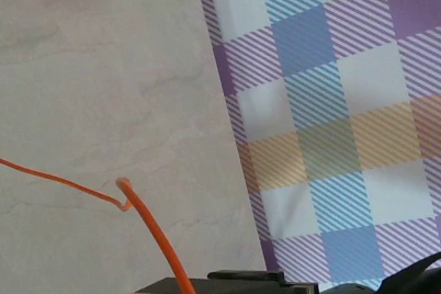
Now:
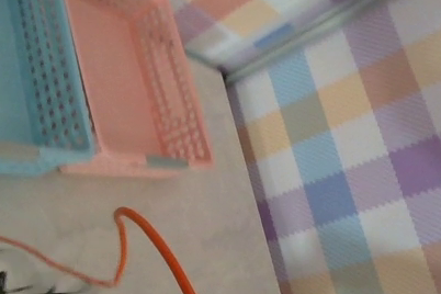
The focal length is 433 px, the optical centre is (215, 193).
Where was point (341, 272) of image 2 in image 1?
[311, 132]
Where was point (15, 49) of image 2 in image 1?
out of view
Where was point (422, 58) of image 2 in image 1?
out of view
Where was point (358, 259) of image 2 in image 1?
[332, 116]
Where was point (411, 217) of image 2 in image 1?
[402, 64]
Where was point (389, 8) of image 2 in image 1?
out of view
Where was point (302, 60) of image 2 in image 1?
out of view
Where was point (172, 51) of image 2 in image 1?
out of view
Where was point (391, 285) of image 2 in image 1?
[368, 147]
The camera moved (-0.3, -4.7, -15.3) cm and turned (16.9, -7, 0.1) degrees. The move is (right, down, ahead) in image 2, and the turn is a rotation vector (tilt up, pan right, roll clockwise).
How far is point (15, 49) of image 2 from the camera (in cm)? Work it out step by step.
Same point in image 1: out of view, so can't triangulate
Depth by eye ≈ 48.5 cm
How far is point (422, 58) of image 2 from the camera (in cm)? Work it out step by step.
Same point in image 1: out of view, so can't triangulate
Depth by eye ≈ 76.7 cm
